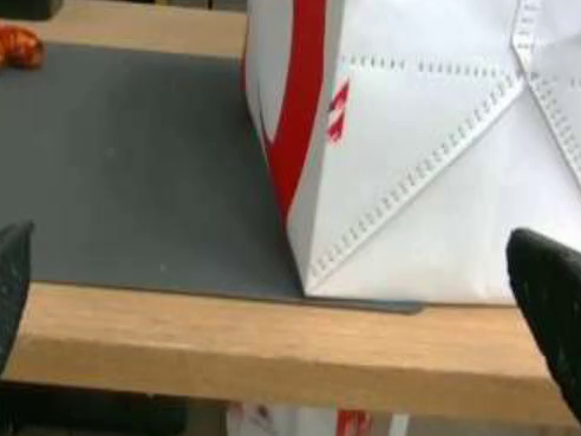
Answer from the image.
The extra depth of pixel (x=286, y=56) over pixel (x=390, y=46) is 7 cm.
From the viewpoint of this photo, pixel (x=363, y=28) is 26 cm away.
The depth at pixel (x=568, y=337) is 11 cm.
The 3D distance between pixel (x=286, y=56) and pixel (x=468, y=162) comes to 11 cm.
The range from the camera to pixel (x=454, y=49) is 27 cm.
